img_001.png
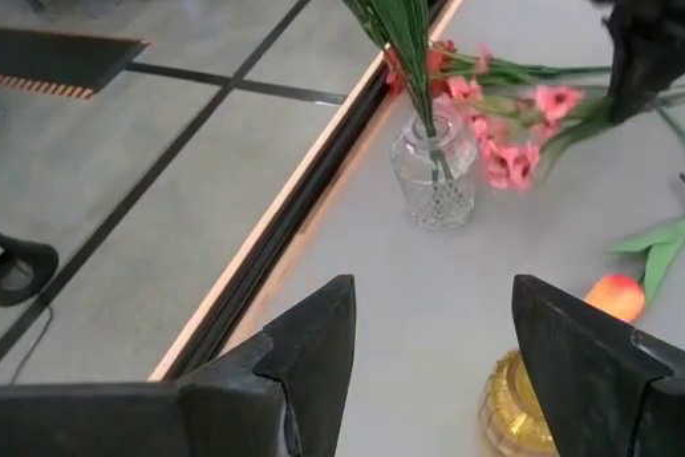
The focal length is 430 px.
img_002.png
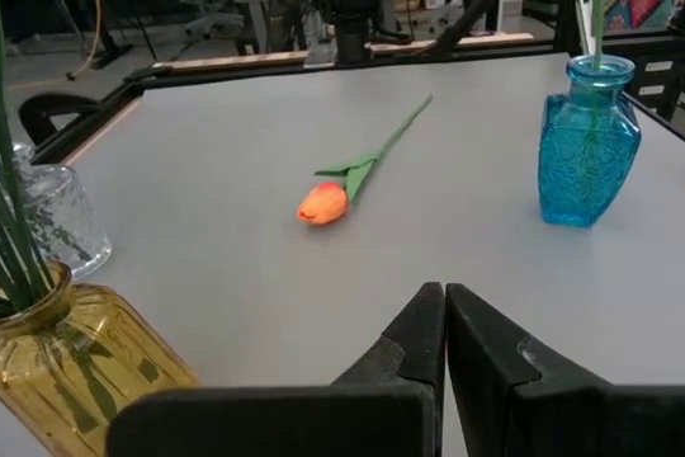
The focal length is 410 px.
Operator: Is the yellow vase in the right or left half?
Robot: left
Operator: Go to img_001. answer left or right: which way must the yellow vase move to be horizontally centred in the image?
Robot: left
